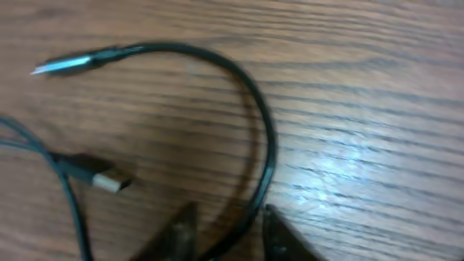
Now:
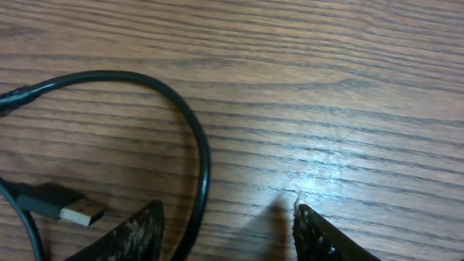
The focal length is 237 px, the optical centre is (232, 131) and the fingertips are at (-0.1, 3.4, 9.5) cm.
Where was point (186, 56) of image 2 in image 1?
[208, 35]
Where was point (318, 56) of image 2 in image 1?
[344, 34]
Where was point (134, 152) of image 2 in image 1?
[159, 128]
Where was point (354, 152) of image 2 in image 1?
[376, 134]
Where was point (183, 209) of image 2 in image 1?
[202, 182]
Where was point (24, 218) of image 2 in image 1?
[63, 183]
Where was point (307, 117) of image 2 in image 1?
[330, 97]
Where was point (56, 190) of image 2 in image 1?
[90, 159]
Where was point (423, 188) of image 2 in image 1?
[450, 173]
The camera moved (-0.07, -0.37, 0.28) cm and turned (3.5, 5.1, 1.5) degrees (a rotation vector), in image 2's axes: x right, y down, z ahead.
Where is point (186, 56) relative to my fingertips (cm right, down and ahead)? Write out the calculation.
Match in image 1: (208, 35)
Lens distortion: small
Corrected for the turn = (208, 35) rotated by (-3.5, -5.1, -1.5) degrees = (185, 51)
Disparity in y = 51 - 56 = -5 px, too small to triangulate
Depth ≈ 12.6 cm
Right of the camera = (x - centre x) × depth / focal length = (186 - 232) × 12.6 / 237 = -2.4 cm
Down from the camera = (y - centre y) × depth / focal length = (56 - 131) × 12.6 / 237 = -4.0 cm
From the fingertips = (right, down, depth) - fingertips = (-2.4, -4.0, 12.6) - (-0.1, 3.4, 9.5) = (-2.3, -7.4, 3.1) cm
Between the fingers? no
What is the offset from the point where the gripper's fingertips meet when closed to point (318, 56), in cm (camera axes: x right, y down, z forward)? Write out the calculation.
Match in image 1: (344, 34)
Lens distortion: small
Corrected for the turn = (344, 34) rotated by (-3.5, -5.1, -1.5) degrees = (315, 51)
Disparity in y = 51 - 56 = -5 px, too small to triangulate
Depth ≈ 12.7 cm
Right of the camera = (x - centre x) × depth / focal length = (318 - 232) × 12.7 / 237 = 4.6 cm
Down from the camera = (y - centre y) × depth / focal length = (56 - 131) × 12.7 / 237 = -4.0 cm
From the fingertips = (right, down, depth) - fingertips = (4.6, -4.0, 12.7) - (-0.1, 3.4, 9.5) = (4.7, -7.4, 3.2) cm
Between the fingers? no
